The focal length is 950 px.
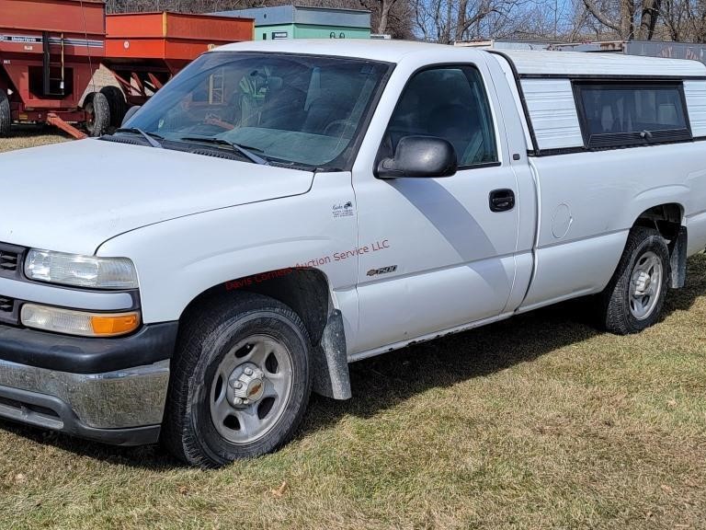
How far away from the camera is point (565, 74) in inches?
225

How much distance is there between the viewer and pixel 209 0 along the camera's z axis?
135 feet

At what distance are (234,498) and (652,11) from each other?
1229 inches

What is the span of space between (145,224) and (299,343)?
37.7 inches

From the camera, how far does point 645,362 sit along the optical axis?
6000mm

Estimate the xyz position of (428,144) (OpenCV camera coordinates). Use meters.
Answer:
(0.33, -0.53, 4.24)

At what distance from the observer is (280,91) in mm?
4723

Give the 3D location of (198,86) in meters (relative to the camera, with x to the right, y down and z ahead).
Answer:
(-0.84, -0.96, 5.13)

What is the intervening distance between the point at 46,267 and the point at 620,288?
13.4ft

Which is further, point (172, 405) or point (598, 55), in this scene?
point (598, 55)

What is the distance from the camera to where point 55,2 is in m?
15.9

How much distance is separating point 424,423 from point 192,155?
1.72 metres

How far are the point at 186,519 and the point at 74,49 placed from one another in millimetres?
14278

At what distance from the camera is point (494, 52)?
5.42 metres

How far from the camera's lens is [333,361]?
14.3 feet

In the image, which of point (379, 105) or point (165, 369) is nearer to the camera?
point (165, 369)

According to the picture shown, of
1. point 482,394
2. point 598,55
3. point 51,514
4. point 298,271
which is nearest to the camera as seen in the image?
point 51,514

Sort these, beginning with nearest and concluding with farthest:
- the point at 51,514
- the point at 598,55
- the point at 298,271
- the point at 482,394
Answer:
the point at 51,514 → the point at 298,271 → the point at 482,394 → the point at 598,55

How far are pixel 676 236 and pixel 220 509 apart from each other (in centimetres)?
433

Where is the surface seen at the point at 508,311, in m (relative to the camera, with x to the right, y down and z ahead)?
(0.87, 0.26, 5.40)

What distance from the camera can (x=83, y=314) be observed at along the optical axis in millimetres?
3447

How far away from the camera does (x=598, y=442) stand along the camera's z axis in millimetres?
4696
